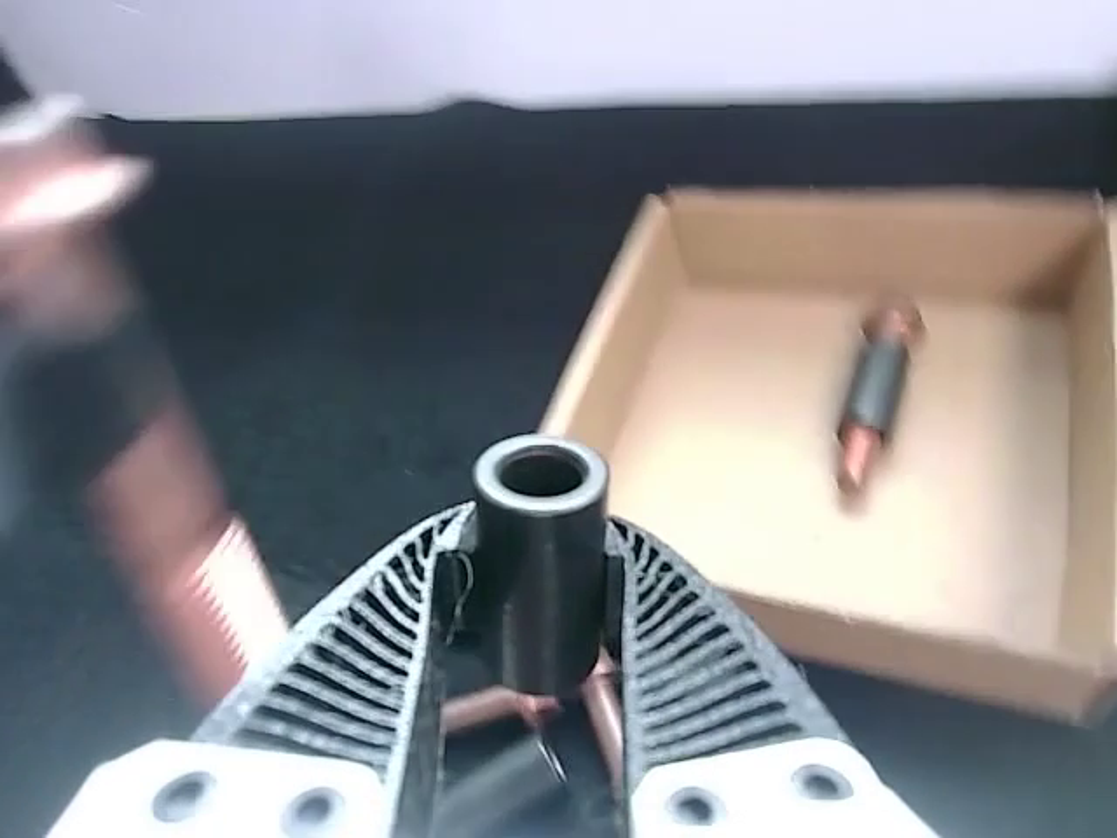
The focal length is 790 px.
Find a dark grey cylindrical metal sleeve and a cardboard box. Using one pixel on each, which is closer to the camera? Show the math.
Dark grey cylindrical metal sleeve: pixel (533, 566), depth ≈ 10.9 cm
Cardboard box: pixel (967, 585), depth ≈ 22.1 cm
Comparison: 10.9 < 22.1
Answer: dark grey cylindrical metal sleeve
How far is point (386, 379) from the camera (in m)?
0.336
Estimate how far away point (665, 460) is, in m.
0.273
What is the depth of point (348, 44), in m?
0.456
